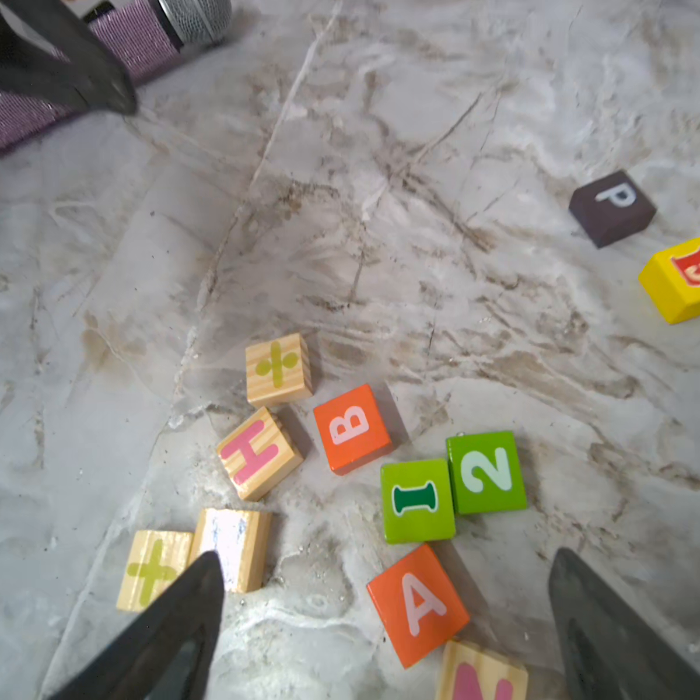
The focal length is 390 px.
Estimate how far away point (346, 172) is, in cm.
26.5
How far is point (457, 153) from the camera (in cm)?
25.6
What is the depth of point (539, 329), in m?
0.201
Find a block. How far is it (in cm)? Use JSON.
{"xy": [416, 601], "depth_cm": 14.9}
